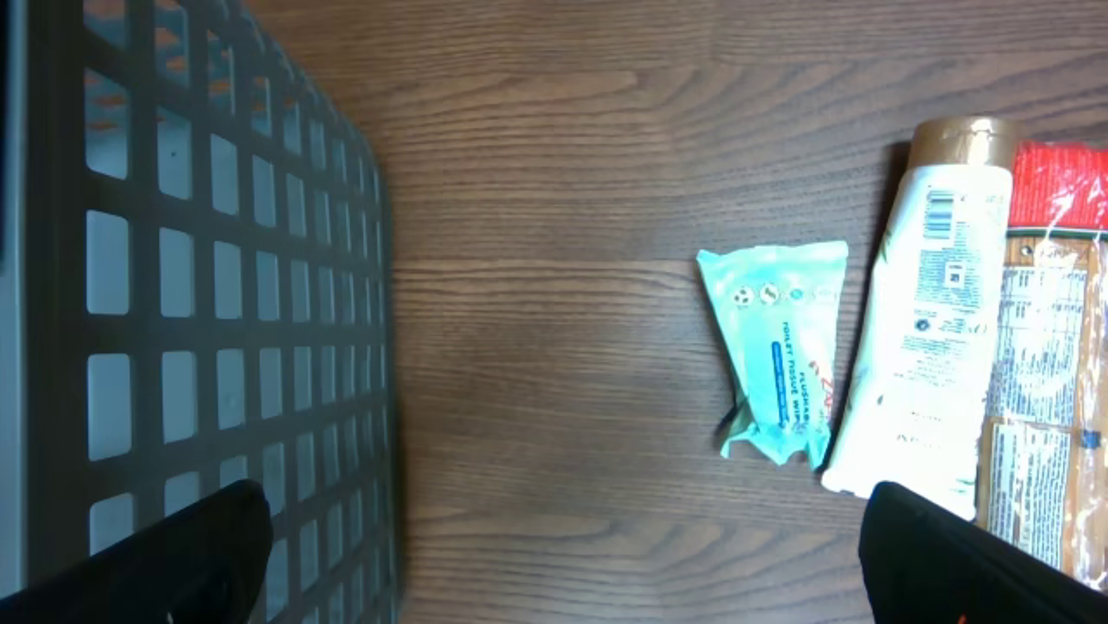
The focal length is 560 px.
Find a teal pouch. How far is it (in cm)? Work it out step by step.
Location: (771, 285)
Opposite edges: (772, 247), (786, 460)
Size in pixels = √((786 - 772)² + (460 - 247)²) = 213 px
Real size ≈ 12.1 cm
Depth = focal length × real size / size in pixels = 560 × 12.1 / 213 = 31.8 cm
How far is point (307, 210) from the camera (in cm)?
24.7
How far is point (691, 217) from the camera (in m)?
0.351
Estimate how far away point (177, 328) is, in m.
0.160
